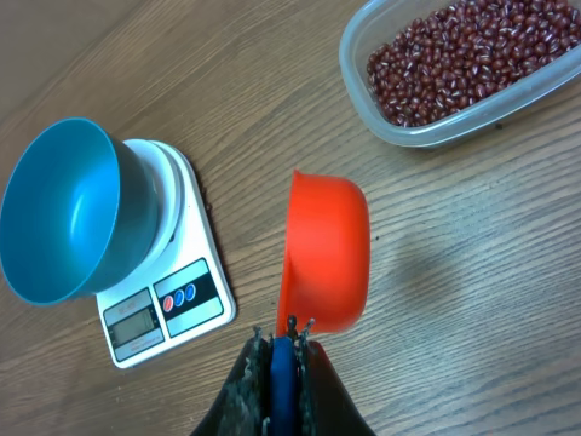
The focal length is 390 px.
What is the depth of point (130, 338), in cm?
38.9
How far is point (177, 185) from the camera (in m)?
0.377
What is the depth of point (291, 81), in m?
0.384
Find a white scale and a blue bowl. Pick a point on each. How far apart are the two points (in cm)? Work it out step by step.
White scale: at (171, 302), depth ≈ 37.3 cm
Blue bowl: at (79, 210), depth ≈ 42.0 cm
Difference in the image plane ≈ 14.4 cm
Depth difference = 42.0 - 37.3 = 4.7 cm
Straight-line distance = sqrt(difference in the image plane^2 + depth difference^2) = sqrt(14.4^2 + 4.7^2) = 15.1 cm
